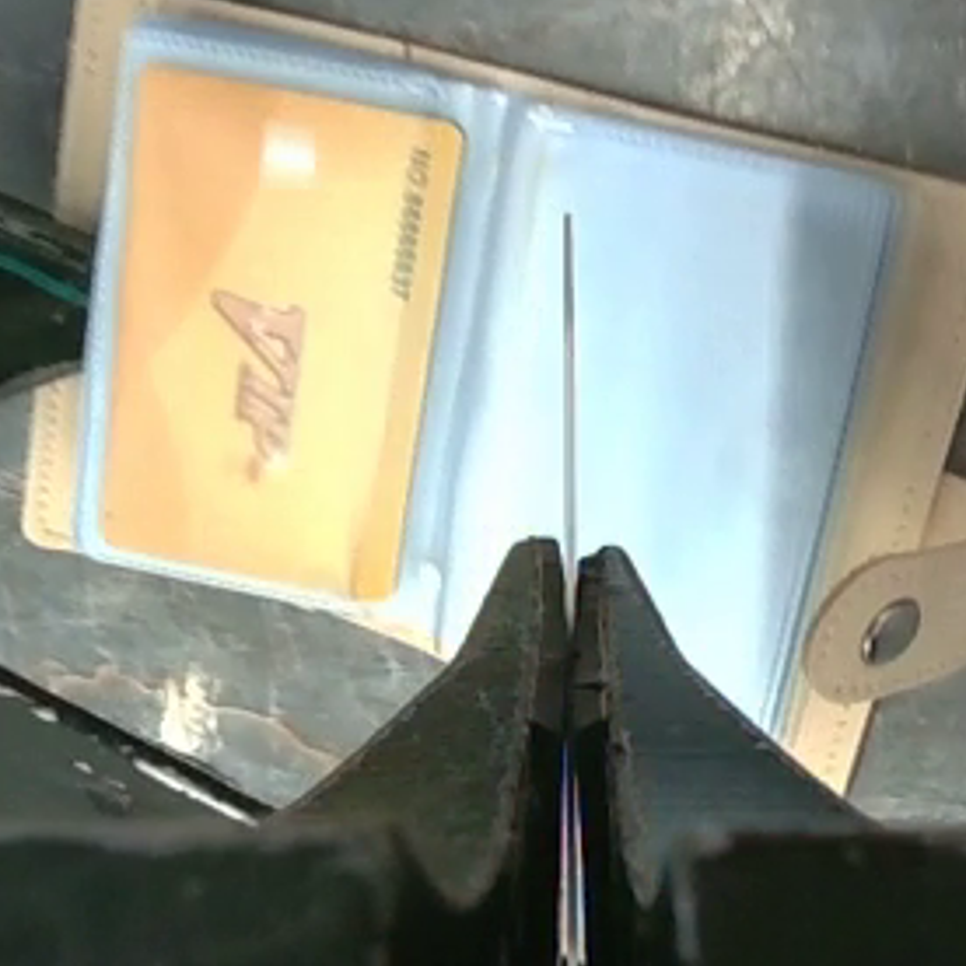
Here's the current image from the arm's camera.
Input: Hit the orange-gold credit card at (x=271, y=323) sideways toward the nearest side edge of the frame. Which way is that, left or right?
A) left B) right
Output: A
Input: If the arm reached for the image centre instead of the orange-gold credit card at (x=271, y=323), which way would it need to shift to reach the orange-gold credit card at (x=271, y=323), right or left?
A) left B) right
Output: A
